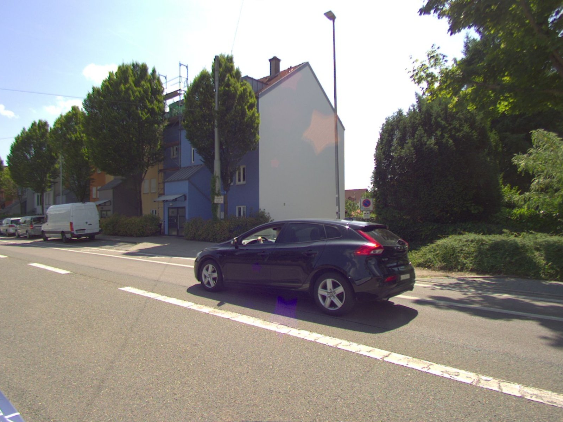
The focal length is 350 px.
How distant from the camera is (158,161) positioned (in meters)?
27.1

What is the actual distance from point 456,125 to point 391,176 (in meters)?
3.10

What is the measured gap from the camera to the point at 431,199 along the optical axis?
47.9 ft

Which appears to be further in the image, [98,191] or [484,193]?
[98,191]

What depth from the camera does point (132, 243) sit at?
21439 mm

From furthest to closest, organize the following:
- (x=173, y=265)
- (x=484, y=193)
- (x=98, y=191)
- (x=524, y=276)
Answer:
(x=98, y=191) > (x=484, y=193) > (x=173, y=265) > (x=524, y=276)

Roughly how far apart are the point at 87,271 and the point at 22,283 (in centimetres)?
181

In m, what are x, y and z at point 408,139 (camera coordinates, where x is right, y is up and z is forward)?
(5.29, 2.91, 15.05)

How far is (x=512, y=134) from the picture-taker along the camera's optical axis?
76.5ft

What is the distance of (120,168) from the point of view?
2579cm

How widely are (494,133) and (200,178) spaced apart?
686 inches

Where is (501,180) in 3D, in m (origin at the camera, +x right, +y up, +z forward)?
(9.85, 1.32, 16.32)

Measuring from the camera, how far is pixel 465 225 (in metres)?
14.1

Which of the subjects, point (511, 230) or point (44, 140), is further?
point (44, 140)

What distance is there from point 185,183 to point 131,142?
17.5 feet

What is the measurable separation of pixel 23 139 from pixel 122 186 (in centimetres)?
1916

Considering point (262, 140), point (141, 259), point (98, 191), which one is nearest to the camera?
point (141, 259)

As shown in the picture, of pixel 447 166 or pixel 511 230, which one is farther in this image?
pixel 447 166

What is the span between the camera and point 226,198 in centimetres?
2190

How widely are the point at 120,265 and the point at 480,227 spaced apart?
13.0 m

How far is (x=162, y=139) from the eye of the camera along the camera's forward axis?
91.1 feet

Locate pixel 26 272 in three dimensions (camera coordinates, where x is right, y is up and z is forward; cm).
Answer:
(-683, -161, 903)

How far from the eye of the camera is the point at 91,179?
35.1 m
